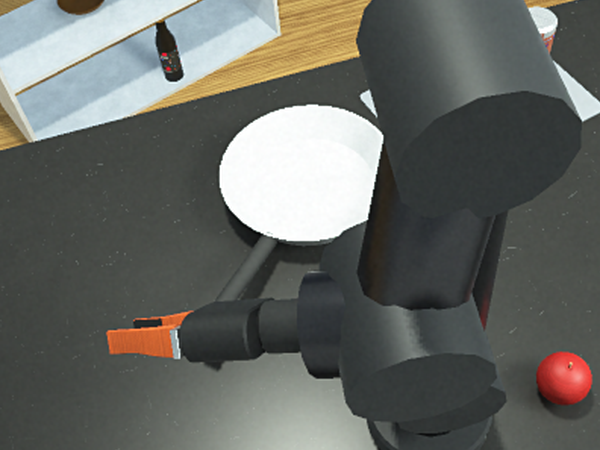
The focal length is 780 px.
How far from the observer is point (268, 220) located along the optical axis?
3.518 feet

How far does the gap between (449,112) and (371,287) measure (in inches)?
6.33

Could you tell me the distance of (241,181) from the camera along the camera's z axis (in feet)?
3.642

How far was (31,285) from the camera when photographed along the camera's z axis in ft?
3.413

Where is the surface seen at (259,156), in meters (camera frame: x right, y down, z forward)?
(-0.058, -0.099, 1.140)

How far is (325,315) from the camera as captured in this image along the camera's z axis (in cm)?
55.6

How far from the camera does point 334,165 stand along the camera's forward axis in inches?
44.18

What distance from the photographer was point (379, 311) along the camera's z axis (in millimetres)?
529

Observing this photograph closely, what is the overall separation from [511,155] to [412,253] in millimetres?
93

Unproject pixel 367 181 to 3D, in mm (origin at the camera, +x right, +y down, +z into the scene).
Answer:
(95, -62, 1101)

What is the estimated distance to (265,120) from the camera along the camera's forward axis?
113.3 cm

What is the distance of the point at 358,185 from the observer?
43.21 inches

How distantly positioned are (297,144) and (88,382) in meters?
0.451

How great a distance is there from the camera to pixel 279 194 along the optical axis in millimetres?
1098

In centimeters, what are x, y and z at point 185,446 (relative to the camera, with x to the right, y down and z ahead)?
(-13.3, 25.7, 89.0)
